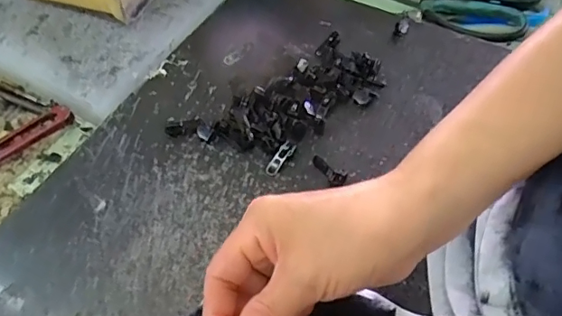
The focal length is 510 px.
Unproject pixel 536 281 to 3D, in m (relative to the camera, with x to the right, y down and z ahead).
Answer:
(0.121, 0.058, 0.239)

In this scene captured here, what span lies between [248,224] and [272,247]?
0.052 ft

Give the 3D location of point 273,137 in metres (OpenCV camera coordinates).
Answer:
(-0.005, -0.014, 0.357)

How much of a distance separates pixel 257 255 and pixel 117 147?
0.555 ft

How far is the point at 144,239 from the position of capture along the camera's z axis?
31.8 cm

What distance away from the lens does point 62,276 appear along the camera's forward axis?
30.3 centimetres

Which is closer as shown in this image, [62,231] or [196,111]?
[62,231]

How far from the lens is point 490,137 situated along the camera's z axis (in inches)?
9.50

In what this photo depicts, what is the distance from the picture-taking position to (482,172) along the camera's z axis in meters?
0.242

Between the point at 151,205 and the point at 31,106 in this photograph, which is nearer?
the point at 151,205

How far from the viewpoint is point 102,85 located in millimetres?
394

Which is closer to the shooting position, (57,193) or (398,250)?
(398,250)

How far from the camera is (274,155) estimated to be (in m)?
0.351

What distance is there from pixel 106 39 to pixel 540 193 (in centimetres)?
34.7

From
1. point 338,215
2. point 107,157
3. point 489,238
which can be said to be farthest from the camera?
point 107,157

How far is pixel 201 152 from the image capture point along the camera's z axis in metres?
0.357

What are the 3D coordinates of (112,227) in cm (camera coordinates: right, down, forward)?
(-10.7, 4.5, 32.2)

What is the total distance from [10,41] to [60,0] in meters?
0.055

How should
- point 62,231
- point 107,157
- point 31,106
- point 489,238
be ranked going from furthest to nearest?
point 31,106 > point 107,157 > point 62,231 > point 489,238

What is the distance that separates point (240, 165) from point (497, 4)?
27.7 cm

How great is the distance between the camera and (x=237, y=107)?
1.229 ft

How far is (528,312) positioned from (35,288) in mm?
266

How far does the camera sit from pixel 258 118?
366 mm
